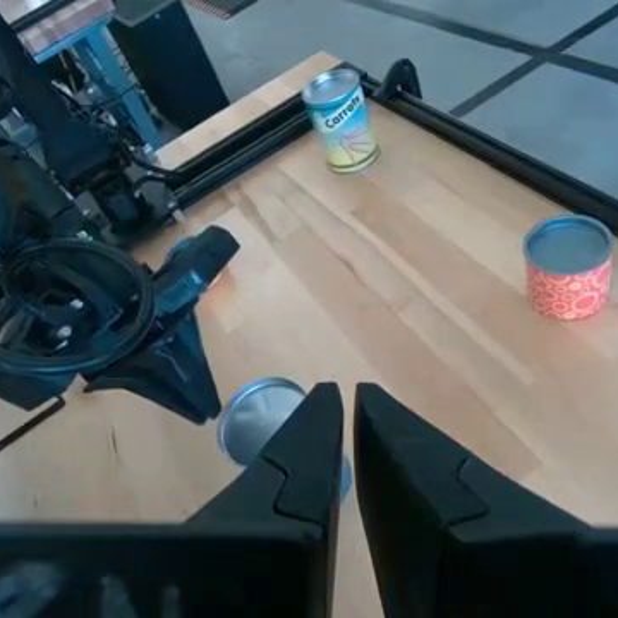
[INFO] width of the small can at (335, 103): 5.9cm.
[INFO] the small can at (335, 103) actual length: 11.6cm.
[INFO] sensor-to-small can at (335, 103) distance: 61.1cm.
